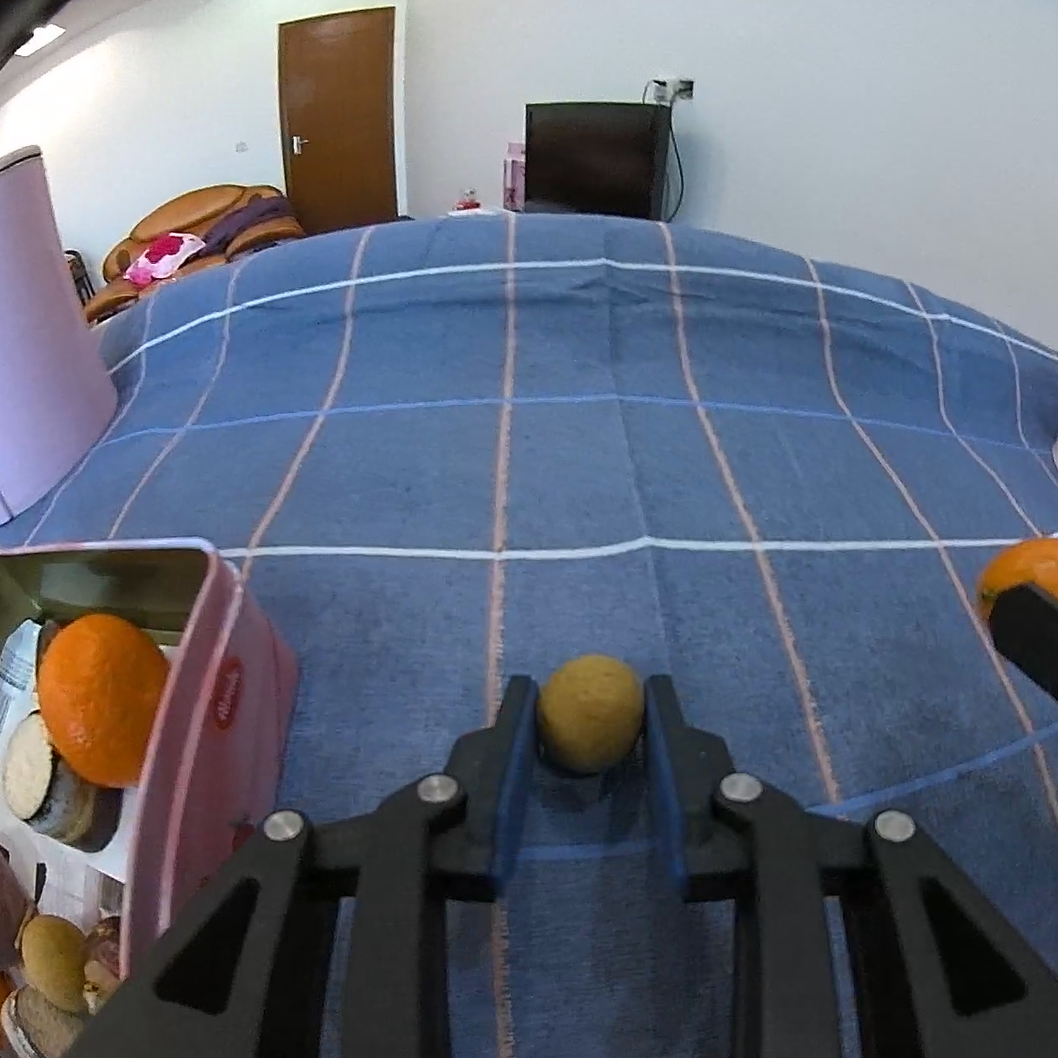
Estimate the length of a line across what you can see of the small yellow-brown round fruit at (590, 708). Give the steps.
Physical span: about 2.8 cm
Edge pixels: (590, 654), (590, 776)
Span in the image = 776 - 654 = 122 px
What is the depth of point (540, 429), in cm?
20.6
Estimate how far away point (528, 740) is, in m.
0.10
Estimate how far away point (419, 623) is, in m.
0.14
